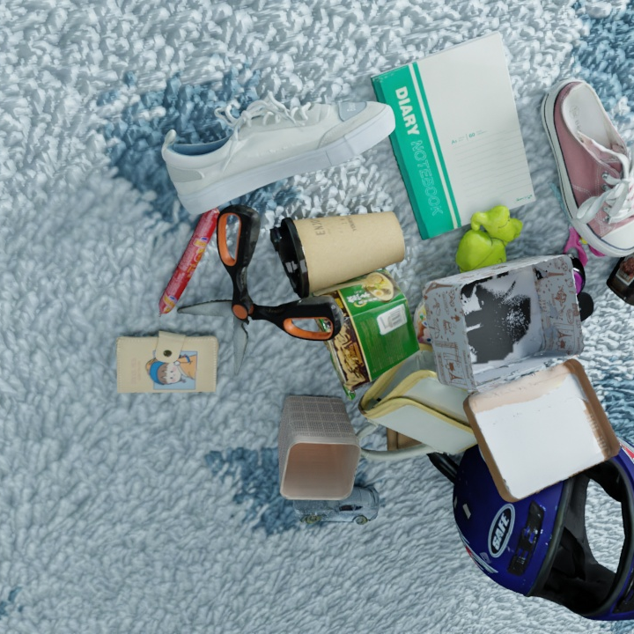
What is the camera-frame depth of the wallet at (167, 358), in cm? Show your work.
Edges: (116, 360), (217, 360)
Physical size across the view ~ 12.1 cm
Size in the image = 217 - 116 = 101 px
Focal length ~ 810 px
Distance from the camera = focal length * physical size / size in the image = 810 * 12.1 / 101 = 97.0 cm
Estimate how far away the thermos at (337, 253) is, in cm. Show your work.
Edges: (282, 263), (397, 218)
Physical size across the view ~ 13.9 cm
Size in the image = sqrt((397 - 282)**2 + (263 - 218)**2) = 123 px
Distance from the camera = focal length * physical size / size in the image = 810 * 13.9 / 123 = 91.5 cm
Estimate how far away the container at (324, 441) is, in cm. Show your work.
Edges: (318, 395), (318, 500)
Physical size across the view ~ 13.2 cm
Size in the image = 500 - 395 = 105 px
Distance from the camera = focal length * physical size / size in the image = 810 * 13.2 / 105 = 101.8 cm
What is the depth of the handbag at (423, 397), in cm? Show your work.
Edges: (393, 366), (460, 453)
Physical size across the view ~ 14.0 cm
Size in the image = sqrt((460 - 393)**2 + (453 - 366)**2) = 110 px
Distance from the camera = focal length * physical size / size in the image = 810 * 14.0 / 110 = 103.1 cm
